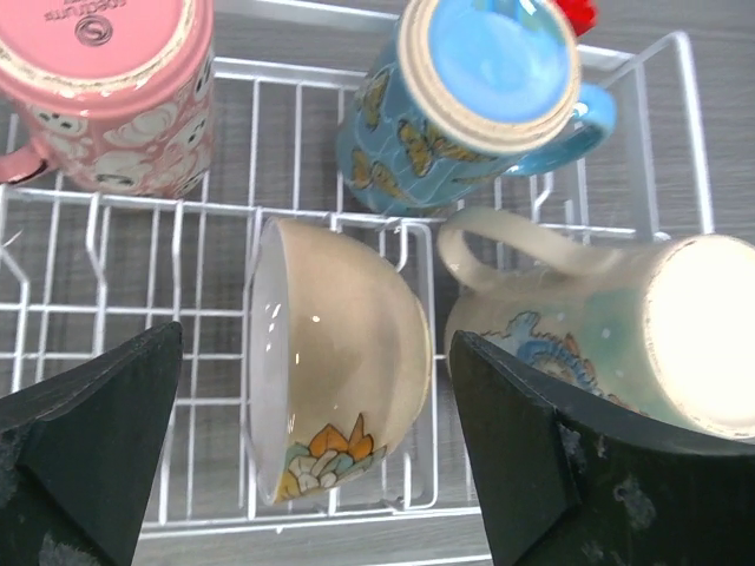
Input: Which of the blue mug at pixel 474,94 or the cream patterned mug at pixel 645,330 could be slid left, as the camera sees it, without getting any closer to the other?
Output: the blue mug
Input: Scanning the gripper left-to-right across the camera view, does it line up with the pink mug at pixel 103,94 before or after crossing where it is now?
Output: before
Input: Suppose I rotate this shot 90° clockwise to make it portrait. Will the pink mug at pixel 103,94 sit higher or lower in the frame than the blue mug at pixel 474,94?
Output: higher
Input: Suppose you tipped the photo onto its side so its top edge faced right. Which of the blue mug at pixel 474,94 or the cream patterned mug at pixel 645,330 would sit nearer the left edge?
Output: the cream patterned mug
